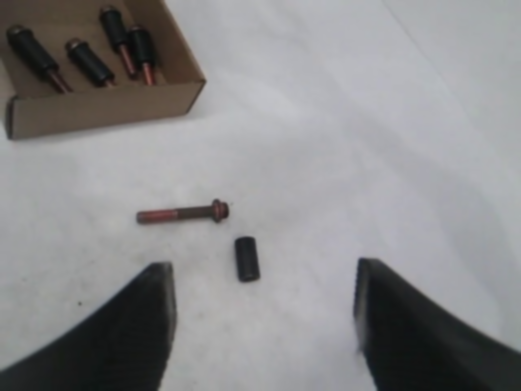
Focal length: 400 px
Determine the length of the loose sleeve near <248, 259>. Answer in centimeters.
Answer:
3.6cm
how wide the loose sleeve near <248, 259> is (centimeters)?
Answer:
1.7cm
